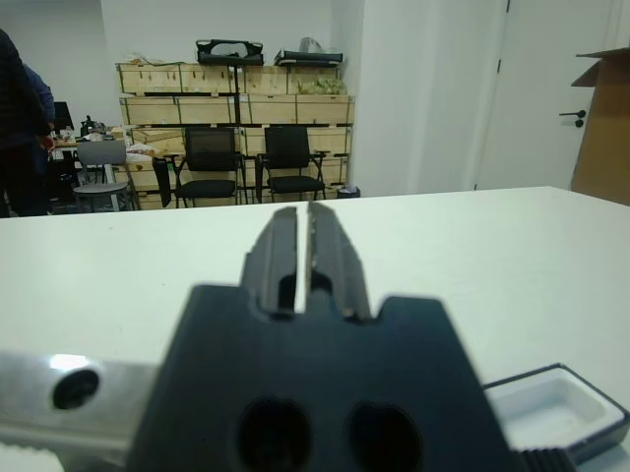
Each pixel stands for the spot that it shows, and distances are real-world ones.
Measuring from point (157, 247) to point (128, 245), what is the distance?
44mm

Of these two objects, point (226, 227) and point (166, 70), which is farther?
point (166, 70)

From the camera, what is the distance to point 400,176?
264.6 cm

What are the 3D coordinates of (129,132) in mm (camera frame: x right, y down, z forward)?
(-1528, -945, 2583)

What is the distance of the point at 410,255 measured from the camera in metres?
0.384

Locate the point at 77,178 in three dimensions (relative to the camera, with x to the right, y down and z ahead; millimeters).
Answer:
(-1995, -532, 2574)

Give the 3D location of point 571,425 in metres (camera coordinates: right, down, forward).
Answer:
(0.156, 0.108, 0.160)

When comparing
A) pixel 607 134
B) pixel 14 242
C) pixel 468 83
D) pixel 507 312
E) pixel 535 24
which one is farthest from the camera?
pixel 468 83

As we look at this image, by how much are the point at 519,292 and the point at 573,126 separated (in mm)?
1982

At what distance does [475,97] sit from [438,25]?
0.632 m

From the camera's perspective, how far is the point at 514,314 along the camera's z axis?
0.272 metres

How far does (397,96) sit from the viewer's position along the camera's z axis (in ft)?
7.848

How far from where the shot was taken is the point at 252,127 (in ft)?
8.628

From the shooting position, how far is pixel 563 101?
165.4 cm

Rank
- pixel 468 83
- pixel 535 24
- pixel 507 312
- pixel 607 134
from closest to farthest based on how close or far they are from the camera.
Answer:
1. pixel 507 312
2. pixel 607 134
3. pixel 535 24
4. pixel 468 83

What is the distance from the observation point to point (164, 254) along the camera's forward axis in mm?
397

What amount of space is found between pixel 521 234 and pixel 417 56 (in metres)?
2.386

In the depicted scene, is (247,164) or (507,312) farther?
(247,164)

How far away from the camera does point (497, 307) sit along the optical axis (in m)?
0.283

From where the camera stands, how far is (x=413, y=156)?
8.425 ft

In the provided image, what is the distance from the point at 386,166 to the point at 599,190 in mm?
1578

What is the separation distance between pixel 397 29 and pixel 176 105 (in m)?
1.930
